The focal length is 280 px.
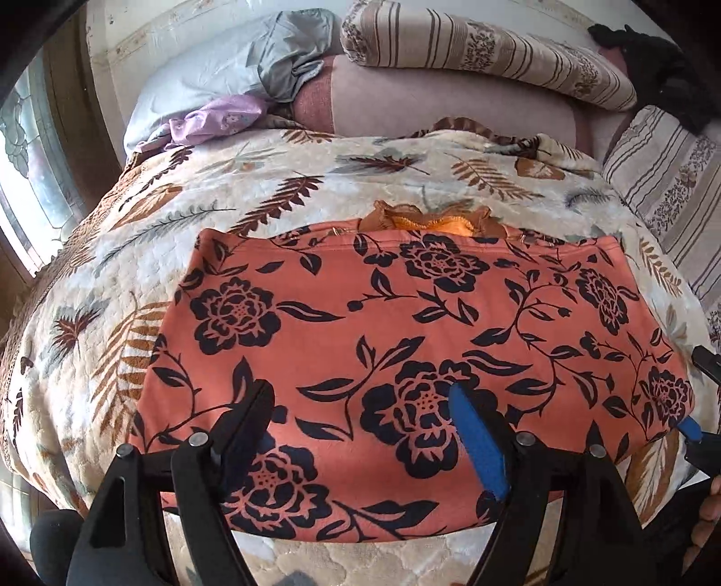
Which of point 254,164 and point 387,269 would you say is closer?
point 387,269

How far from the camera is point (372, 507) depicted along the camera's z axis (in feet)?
0.364

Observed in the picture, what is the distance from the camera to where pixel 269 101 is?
0.491 meters

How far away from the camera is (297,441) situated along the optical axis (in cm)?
13.5

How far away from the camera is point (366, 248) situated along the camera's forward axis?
0.823 feet

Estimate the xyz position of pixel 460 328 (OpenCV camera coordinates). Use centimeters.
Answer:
(7.0, 1.2, 18.3)

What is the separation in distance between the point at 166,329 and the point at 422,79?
2.161 ft

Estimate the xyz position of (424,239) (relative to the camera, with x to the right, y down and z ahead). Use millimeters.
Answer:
(62, -68, 252)

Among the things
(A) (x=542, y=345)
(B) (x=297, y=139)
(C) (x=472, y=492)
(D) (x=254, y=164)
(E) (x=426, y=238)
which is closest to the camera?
(C) (x=472, y=492)

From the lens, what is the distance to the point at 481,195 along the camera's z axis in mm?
346

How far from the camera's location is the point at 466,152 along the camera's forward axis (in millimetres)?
448

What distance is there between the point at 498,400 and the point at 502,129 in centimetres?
63.1

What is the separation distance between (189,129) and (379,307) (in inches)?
23.46

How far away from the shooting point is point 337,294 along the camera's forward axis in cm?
21.0

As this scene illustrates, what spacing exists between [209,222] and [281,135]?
1.028ft

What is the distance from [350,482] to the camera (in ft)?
0.393

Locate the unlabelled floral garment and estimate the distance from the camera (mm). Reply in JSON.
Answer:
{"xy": [405, 324], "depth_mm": 188}

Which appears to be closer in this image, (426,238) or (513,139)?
(426,238)
